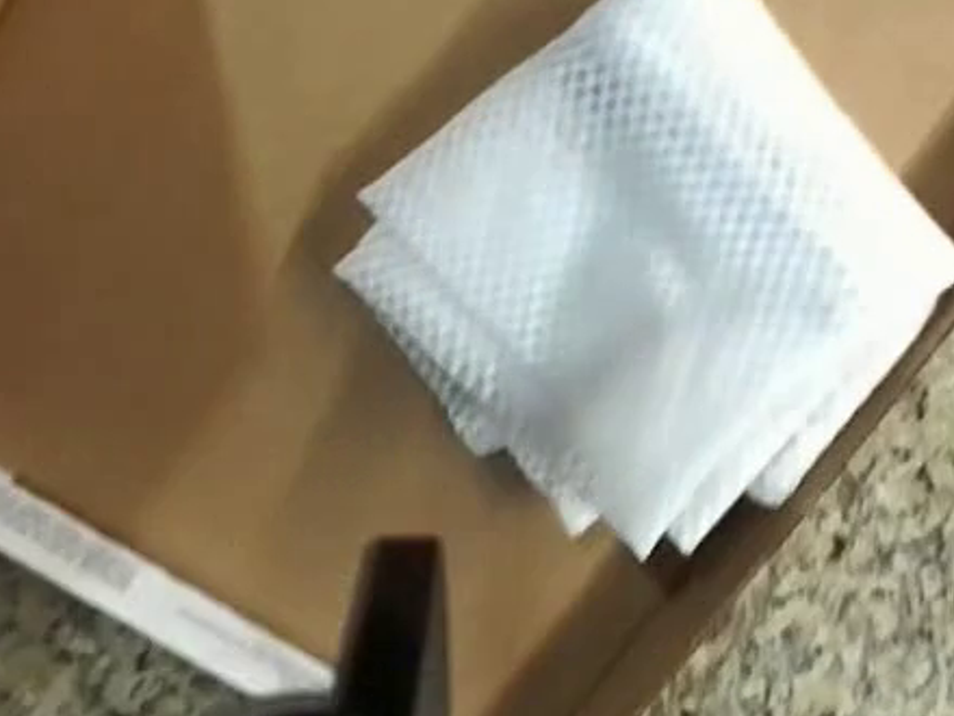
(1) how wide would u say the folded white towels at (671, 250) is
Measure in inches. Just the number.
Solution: 6.8
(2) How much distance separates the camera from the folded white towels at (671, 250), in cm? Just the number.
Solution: 52.4
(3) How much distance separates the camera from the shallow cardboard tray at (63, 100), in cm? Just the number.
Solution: 54.2
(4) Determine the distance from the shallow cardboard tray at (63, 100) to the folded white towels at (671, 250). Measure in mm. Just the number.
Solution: 213
